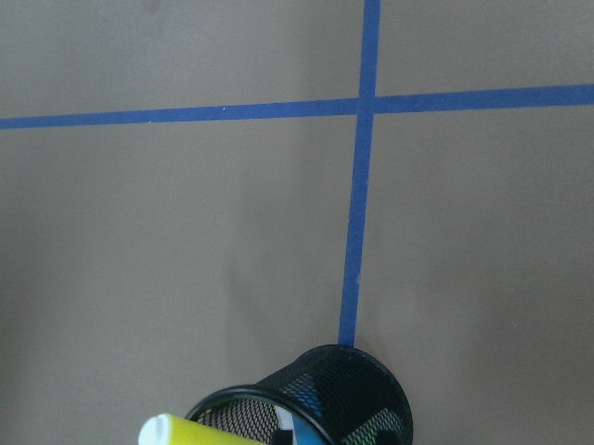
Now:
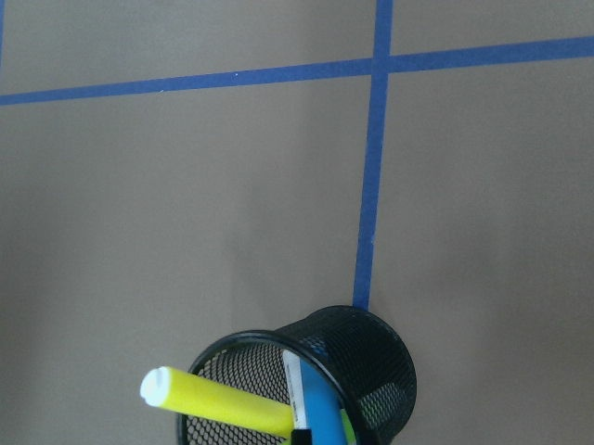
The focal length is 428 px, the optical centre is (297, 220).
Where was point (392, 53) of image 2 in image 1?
[377, 94]
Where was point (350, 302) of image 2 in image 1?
[336, 341]
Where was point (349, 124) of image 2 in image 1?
[335, 163]
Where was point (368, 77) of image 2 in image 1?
[354, 117]
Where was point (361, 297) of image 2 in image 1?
[347, 335]
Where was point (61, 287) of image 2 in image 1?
[48, 316]
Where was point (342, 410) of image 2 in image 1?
out of view
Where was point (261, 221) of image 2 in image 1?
[248, 256]
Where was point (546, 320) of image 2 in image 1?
[529, 365]
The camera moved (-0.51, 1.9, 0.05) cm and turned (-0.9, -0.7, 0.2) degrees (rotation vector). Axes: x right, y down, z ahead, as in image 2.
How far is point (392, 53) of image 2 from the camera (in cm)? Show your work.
Same point in image 1: (377, 94)
Lens distortion: small
Without the rotation = (377, 94) rotated by (0.9, 0.7, -0.2) degrees = (382, 86)
Parallax in y = 86 - 53 = 33 px
Pixels from centre = 86 - 220 = -134 px
Depth = (focal length * move down - pixels from centre * move ahead) / parallax = (428 * 1.9 - (-134) * 0.05) / 33 = (813.2 - (-6.7)) / 33 = 819.9 / 33 = 24.8 cm
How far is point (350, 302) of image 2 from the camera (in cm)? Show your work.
Same point in image 1: (336, 341)
Lens distortion: small
Without the rotation = (336, 341) rotated by (0.9, 0.7, -0.2) degrees = (342, 334)
Parallax in y = 334 - 302 = 32 px
Pixels from centre = 334 - 220 = 114 px
Depth = (focal length * move down - pixels from centre * move ahead) / parallax = (428 * 1.9 - 114 * 0.05) / 32 = (813.2 - 5.7) / 32 = 807.5 / 32 = 25.2 cm
